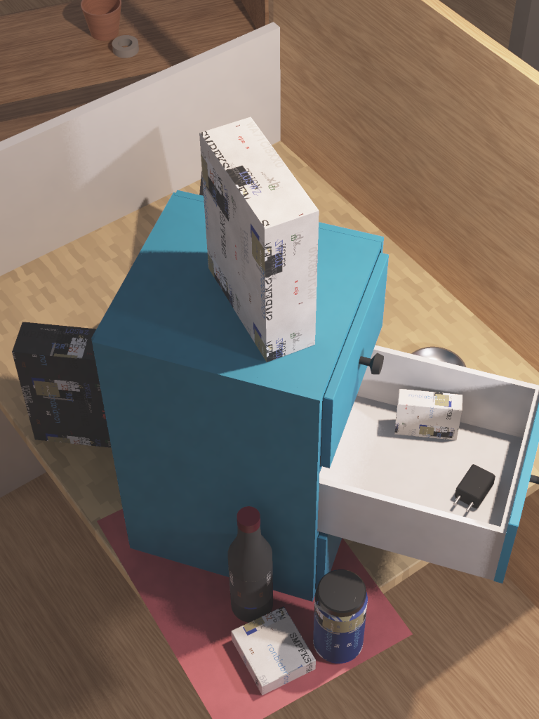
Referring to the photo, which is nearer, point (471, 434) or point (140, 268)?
point (140, 268)

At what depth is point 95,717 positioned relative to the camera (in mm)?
2291

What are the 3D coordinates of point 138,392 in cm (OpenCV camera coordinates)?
(-16.0, 4.1, 151.5)

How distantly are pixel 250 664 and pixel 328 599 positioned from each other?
161 millimetres

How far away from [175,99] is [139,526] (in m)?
0.800

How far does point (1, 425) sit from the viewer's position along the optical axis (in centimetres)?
245.0

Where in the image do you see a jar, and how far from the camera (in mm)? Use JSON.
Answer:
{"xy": [340, 616], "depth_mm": 1602}

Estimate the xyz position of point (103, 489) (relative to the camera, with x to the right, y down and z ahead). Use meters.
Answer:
(-0.254, 0.199, 1.894)

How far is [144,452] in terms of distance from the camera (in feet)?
5.296

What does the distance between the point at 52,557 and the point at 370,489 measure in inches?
40.34

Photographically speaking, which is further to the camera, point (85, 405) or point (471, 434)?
point (85, 405)

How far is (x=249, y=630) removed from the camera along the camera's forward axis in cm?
170.9

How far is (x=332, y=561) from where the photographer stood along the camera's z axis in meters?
1.778

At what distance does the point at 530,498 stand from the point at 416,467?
1.996 ft

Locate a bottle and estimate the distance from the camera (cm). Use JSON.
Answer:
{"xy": [250, 569], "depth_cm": 163.8}

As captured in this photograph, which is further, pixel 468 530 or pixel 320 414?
pixel 468 530

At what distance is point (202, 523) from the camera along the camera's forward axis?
1.703 meters

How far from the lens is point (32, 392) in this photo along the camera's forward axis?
1.859 meters

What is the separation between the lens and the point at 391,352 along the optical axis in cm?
170.2
